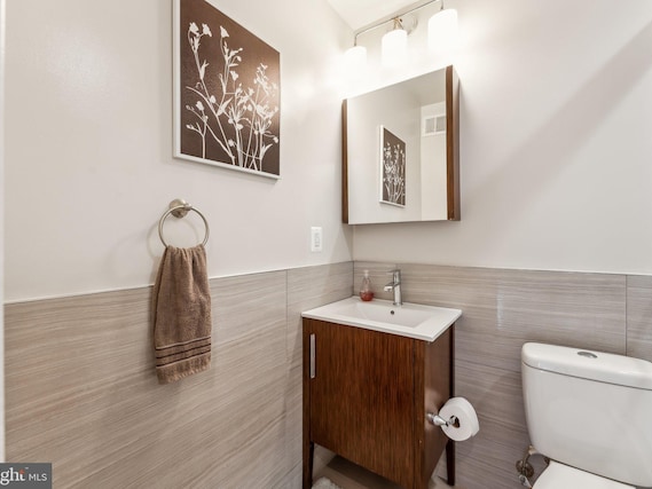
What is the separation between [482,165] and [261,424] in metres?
1.50

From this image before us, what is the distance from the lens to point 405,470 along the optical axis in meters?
1.11

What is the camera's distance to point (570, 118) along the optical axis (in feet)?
3.72

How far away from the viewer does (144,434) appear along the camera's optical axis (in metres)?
0.86

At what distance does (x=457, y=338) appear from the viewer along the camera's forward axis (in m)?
1.37

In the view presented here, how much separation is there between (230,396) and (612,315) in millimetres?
1460

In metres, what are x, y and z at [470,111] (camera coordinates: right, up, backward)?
(0.70, 0.64, -1.38)

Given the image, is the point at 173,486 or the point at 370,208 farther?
the point at 370,208

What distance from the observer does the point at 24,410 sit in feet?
2.20

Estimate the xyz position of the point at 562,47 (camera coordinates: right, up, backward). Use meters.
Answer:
(0.98, 0.81, -1.15)

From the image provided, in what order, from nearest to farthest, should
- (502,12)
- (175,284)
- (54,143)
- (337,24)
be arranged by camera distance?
(54,143), (175,284), (502,12), (337,24)

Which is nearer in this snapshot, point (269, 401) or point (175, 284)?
point (175, 284)

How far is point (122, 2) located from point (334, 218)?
44.2 inches

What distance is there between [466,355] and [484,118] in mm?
1123

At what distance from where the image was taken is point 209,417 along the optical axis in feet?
3.34

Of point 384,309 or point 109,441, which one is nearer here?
point 109,441

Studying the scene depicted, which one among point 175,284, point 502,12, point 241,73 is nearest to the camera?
point 175,284

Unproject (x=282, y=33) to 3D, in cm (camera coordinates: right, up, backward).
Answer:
(-19, 92, -128)

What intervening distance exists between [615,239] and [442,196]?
0.66 meters

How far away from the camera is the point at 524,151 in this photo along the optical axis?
48.6 inches

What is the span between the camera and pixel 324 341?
1308 mm

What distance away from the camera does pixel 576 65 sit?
1122 mm

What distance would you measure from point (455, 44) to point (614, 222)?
3.54 feet
